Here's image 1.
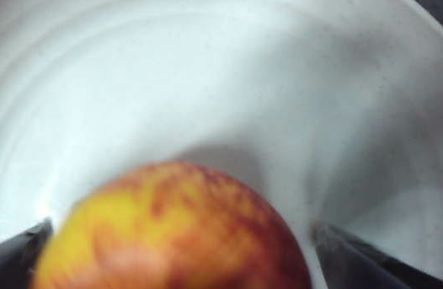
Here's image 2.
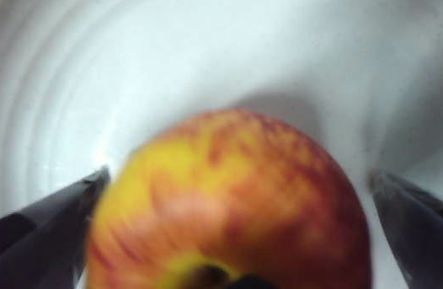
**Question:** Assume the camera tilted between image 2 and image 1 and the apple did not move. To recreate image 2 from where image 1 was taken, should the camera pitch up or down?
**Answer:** down

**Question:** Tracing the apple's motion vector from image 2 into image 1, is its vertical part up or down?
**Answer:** down

